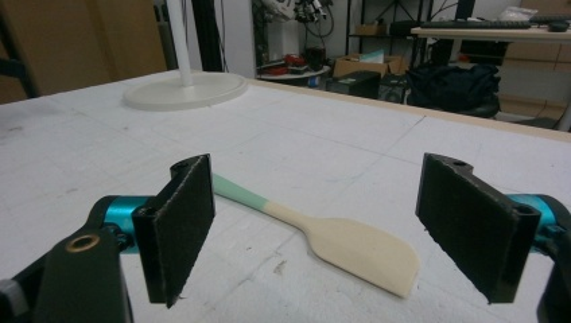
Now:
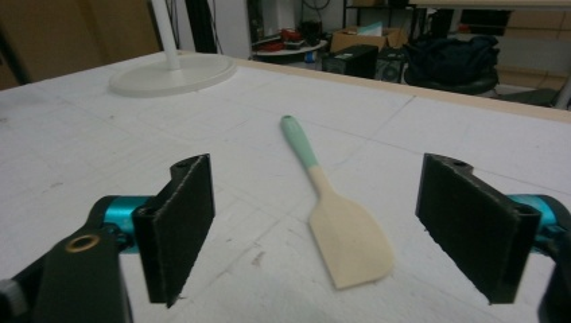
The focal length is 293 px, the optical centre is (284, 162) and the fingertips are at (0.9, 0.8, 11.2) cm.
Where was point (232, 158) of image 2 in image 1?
[247, 169]
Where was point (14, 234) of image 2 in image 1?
[29, 237]
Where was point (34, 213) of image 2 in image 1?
[49, 217]
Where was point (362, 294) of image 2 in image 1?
[390, 304]
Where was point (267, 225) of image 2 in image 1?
[287, 234]
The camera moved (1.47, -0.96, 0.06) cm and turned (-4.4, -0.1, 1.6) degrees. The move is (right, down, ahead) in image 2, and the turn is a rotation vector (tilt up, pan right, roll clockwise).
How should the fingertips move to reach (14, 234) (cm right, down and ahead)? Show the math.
Match in image 1: (29, 237)
Lens distortion: small
With the camera's turn undone = (29, 237) rotated by (4.4, 0.1, -1.6) degrees = (36, 220)
Parallax in x = 36 − 14 = 22 px
Pixels from centre = 36 − 284 = -248 px
Depth = (focal length × move right − pixels from centre × move ahead) ÷ parallax = (293 × 1.47 − (-248) × 0.06) ÷ 22 = (430.71 − (-14.88)) ÷ 22 = 445.59 ÷ 22 = 20.3 cm
Right of the camera ≈ -18.9 cm
Down from the camera ≈ 5.1 cm
From the fingertips = (right, down, depth) − fingertips = (-18.9, 5.1, 20.3) − (0.9, 0.8, 11.2) = (-19.8, 4.3, 9.1) cm
Between the fingers? no
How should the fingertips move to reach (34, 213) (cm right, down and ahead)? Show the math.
Match in image 1: (49, 217)
Lens distortion: small
With the camera's turn undone = (49, 217) rotated by (4.4, 0.1, -1.6) degrees = (54, 200)
Parallax in x = 54 − 34 = 20 px
Pixels from centre = 54 − 284 = -230 px
Depth = (focal length × move right − pixels from centre × move ahead) ÷ parallax = (293 × 1.47 − (-230) × 0.06) ÷ 20 = (430.71 − (-13.8)) ÷ 20 = 444.51 ÷ 20 = 22.2 cm
Right of the camera ≈ -19.1 cm
Down from the camera ≈ 3.9 cm
From the fingertips = (right, down, depth) − fingertips = (-19.1, 3.9, 22.2) − (0.9, 0.8, 11.2) = (-20.0, 3.1, 11.0) cm
Between the fingers? no
